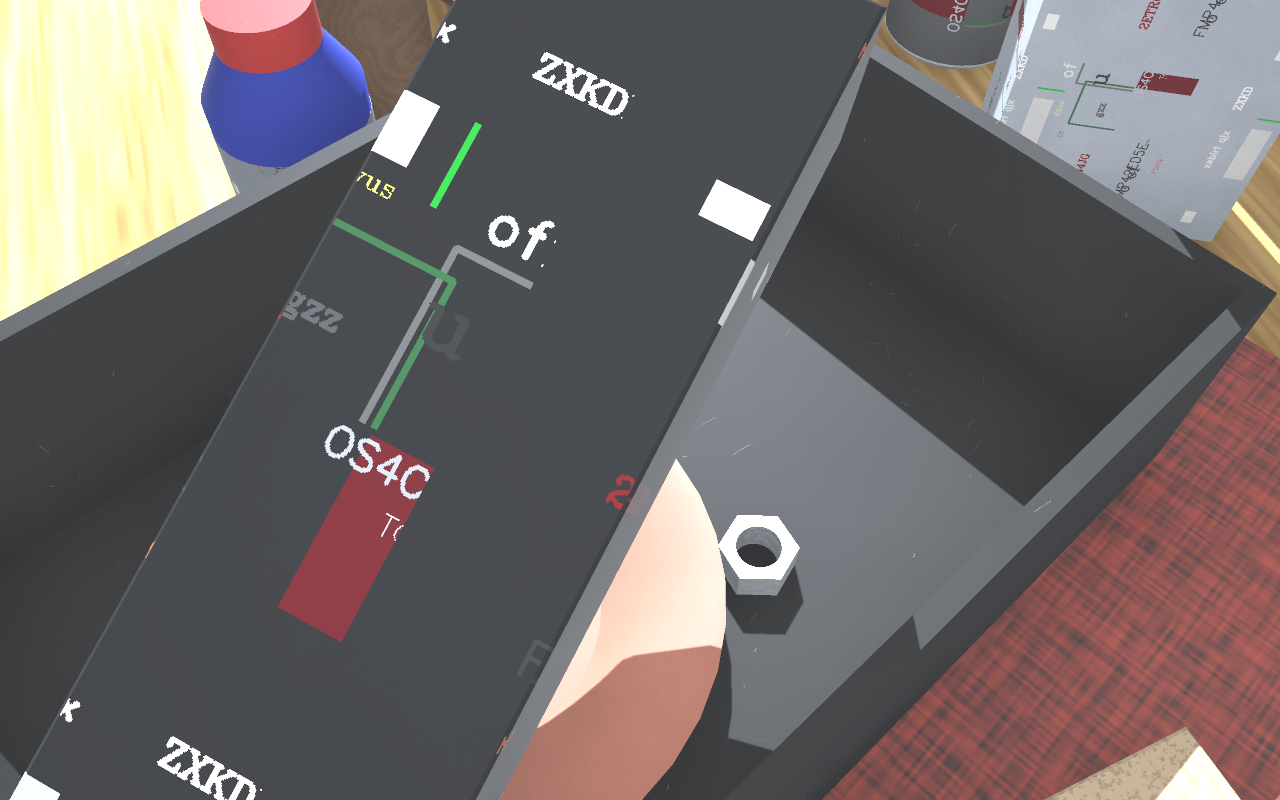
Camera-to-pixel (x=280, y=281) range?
Around 31 cm
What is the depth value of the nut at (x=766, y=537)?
Around 31 cm
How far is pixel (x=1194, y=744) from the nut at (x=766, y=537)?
Around 11 cm
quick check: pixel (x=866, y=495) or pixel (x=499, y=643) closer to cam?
Pixel (x=499, y=643)
